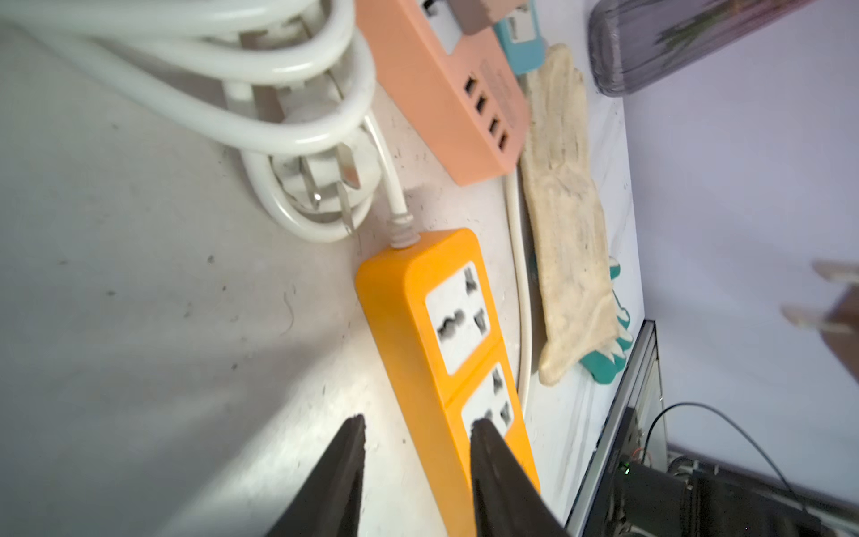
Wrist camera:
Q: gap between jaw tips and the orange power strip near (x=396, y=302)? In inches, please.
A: 1.6 inches
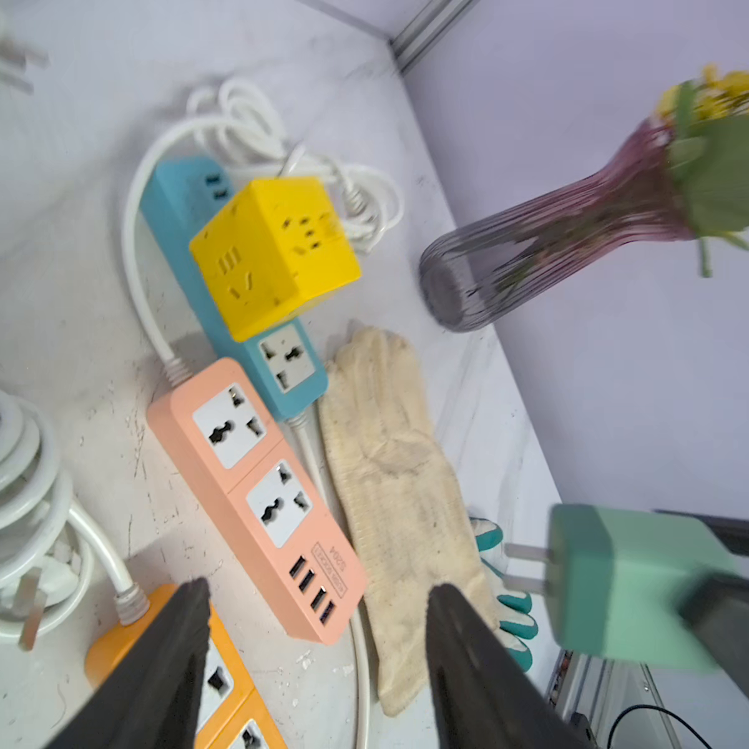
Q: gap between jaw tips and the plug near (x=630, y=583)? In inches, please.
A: 4.0 inches
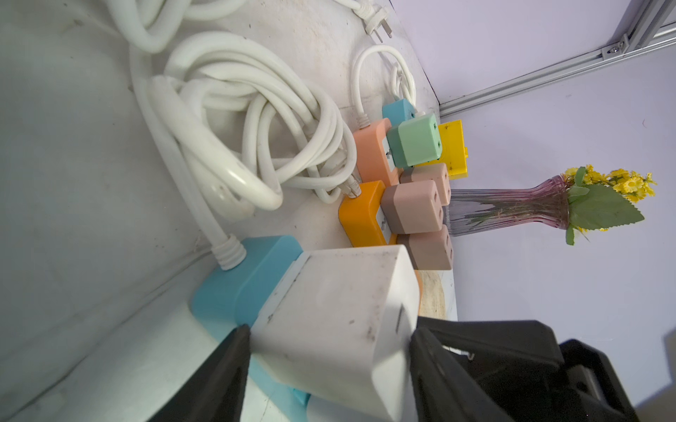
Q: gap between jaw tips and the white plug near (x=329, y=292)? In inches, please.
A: 0.8 inches
